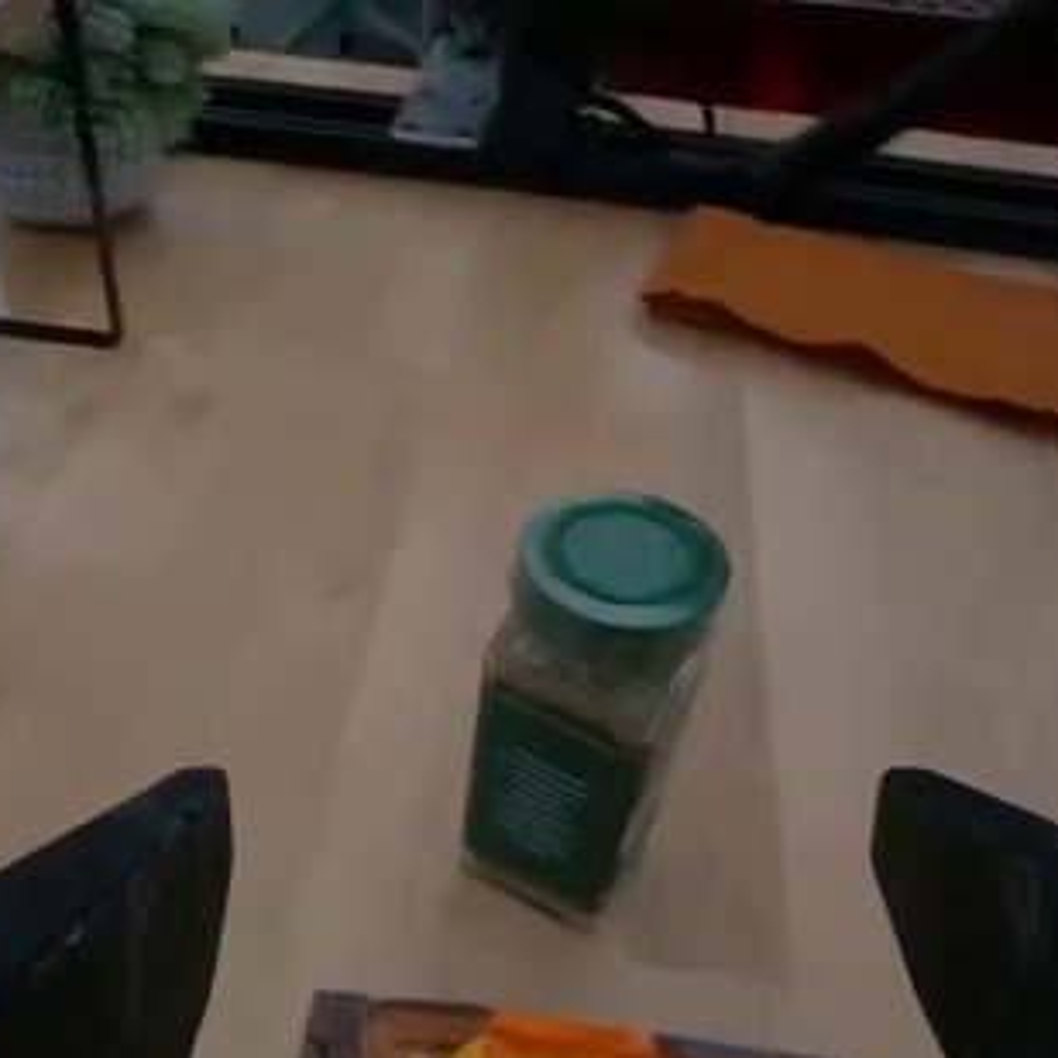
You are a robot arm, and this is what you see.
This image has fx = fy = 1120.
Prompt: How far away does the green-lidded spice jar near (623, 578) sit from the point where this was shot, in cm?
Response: It's about 22.6cm away.

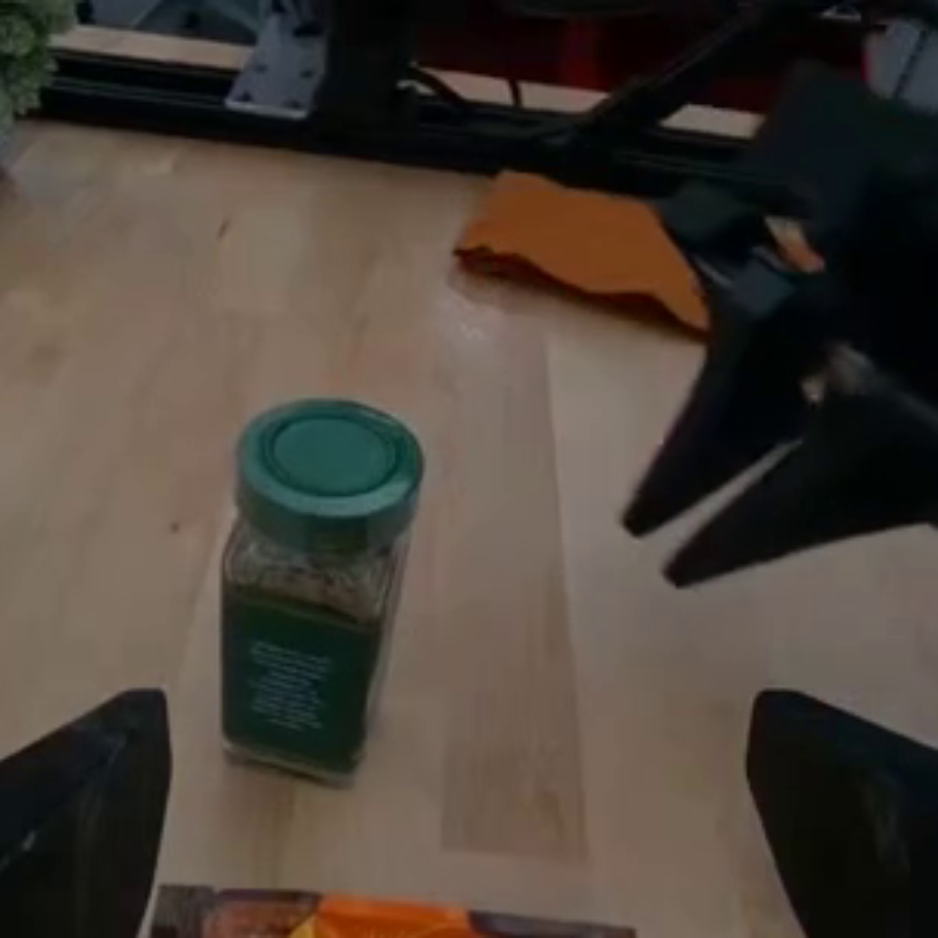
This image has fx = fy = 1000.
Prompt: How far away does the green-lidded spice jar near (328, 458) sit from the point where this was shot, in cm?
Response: It's about 23.1cm away.

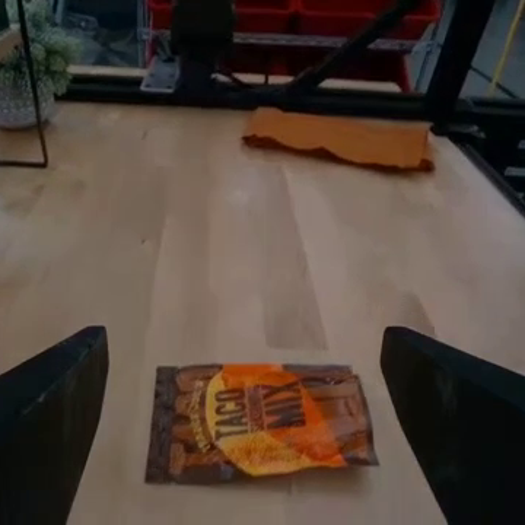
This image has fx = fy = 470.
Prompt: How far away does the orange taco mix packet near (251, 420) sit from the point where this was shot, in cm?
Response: It's about 27.2cm away.

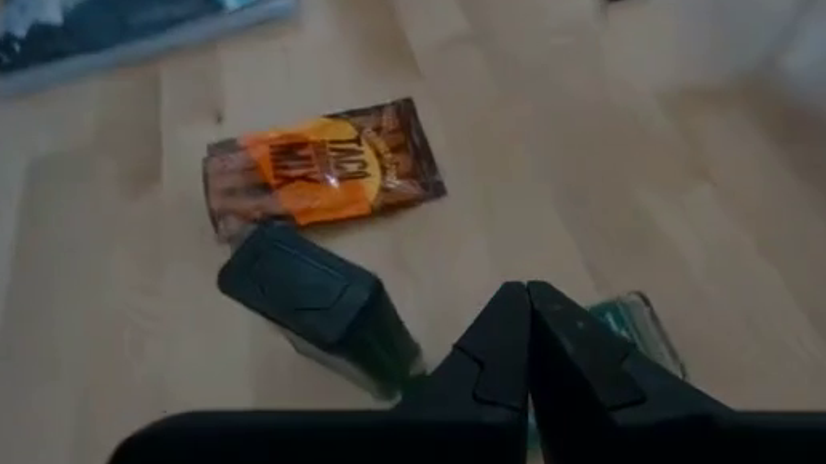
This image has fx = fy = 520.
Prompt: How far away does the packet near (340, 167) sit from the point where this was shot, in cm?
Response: It's about 29.6cm away.

